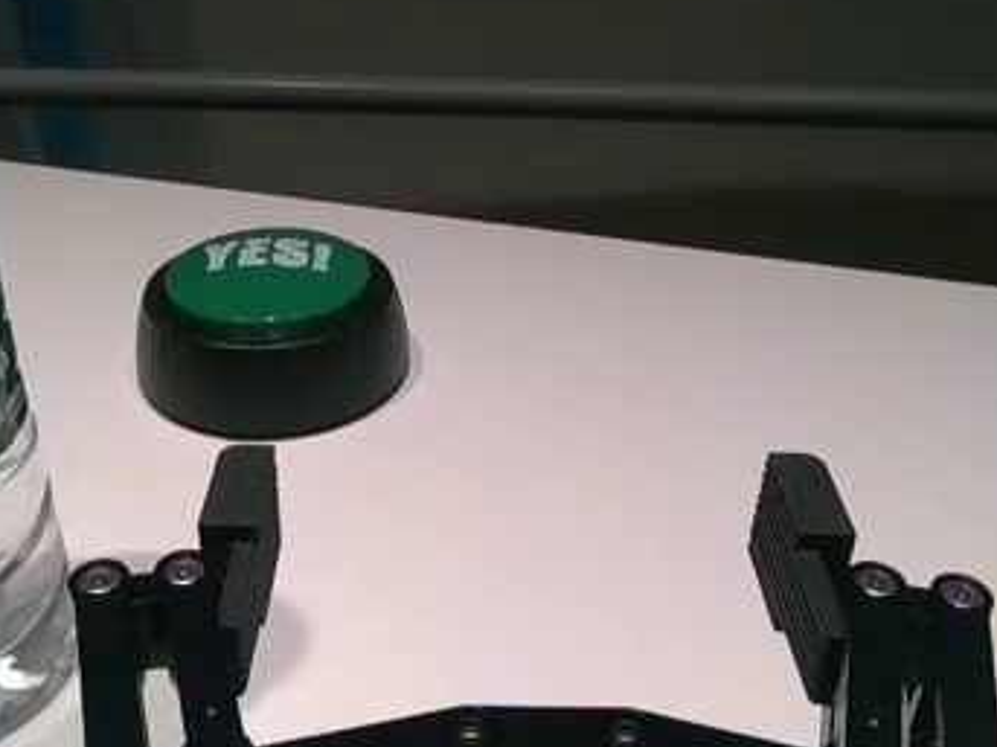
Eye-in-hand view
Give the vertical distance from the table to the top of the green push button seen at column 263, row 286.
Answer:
~1.6 in
